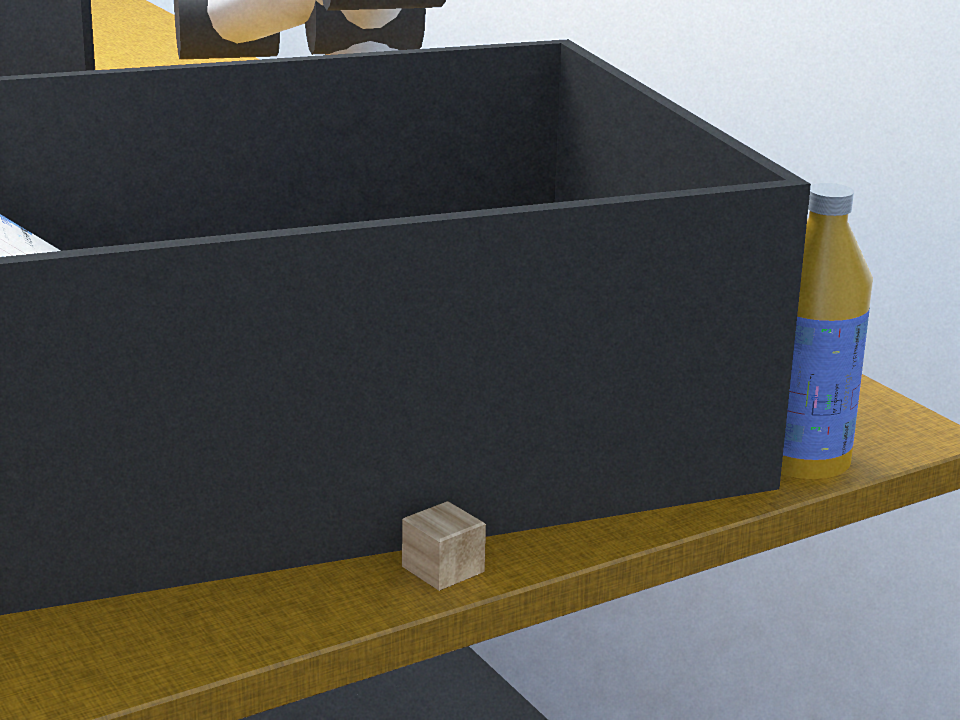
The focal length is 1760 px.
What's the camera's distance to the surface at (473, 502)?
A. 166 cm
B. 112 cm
B
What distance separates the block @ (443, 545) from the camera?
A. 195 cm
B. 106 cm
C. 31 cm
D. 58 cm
B
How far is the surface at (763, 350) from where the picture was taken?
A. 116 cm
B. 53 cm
A
